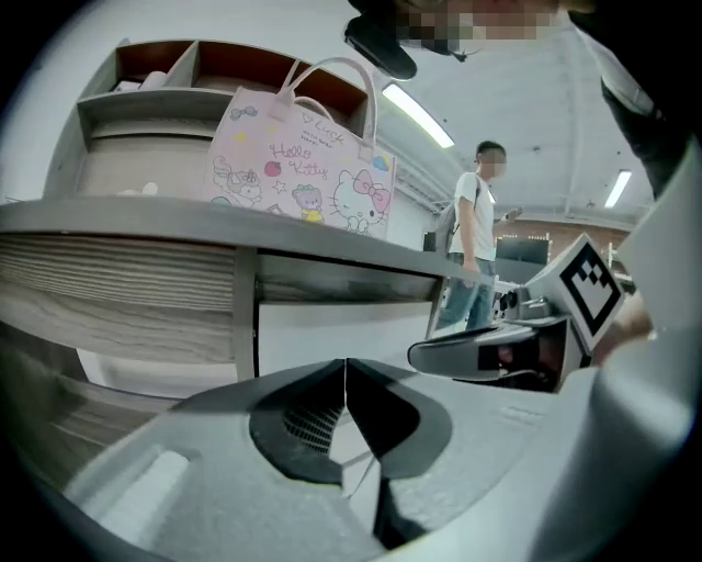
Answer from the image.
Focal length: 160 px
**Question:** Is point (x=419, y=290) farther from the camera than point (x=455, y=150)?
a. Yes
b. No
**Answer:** b

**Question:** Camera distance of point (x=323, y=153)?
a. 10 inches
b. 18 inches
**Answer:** a

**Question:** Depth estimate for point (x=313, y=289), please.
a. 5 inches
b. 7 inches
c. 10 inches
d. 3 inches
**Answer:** a

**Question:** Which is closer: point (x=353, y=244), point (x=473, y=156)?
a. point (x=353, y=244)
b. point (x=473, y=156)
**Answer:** a

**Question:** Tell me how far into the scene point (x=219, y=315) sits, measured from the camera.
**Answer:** 3 inches

